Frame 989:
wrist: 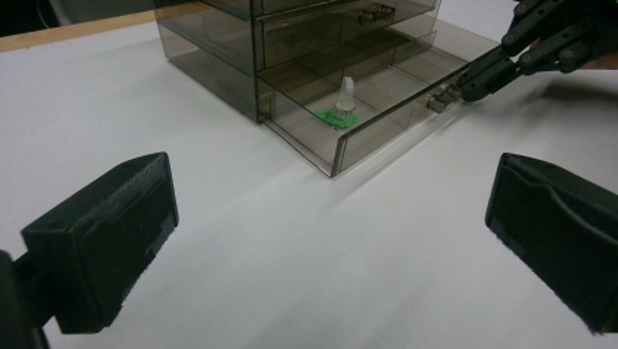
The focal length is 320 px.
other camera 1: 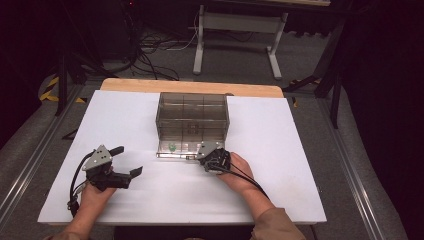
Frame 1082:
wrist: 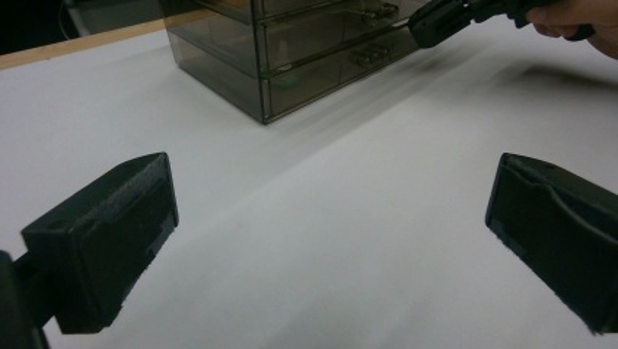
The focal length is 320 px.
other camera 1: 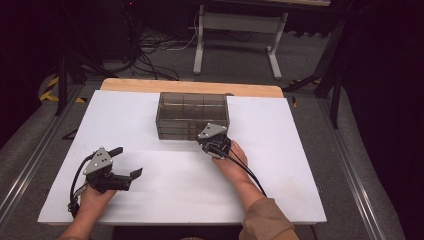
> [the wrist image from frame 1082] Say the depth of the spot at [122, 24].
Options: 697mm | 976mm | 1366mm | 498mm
1366mm
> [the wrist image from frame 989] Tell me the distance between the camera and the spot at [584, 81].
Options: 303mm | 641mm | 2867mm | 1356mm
303mm
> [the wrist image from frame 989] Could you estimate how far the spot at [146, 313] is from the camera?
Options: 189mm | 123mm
123mm
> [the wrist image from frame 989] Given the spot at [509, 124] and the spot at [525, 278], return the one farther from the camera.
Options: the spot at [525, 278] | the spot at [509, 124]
the spot at [509, 124]
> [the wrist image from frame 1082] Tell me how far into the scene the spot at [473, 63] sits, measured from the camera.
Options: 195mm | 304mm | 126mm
304mm
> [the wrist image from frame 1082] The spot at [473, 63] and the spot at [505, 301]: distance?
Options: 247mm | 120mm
247mm
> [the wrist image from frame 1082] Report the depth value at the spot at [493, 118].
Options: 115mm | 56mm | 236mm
236mm
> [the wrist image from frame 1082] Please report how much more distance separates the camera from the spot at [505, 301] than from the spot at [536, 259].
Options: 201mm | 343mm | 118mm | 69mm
69mm
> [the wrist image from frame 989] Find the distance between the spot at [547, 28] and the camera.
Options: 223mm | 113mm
223mm
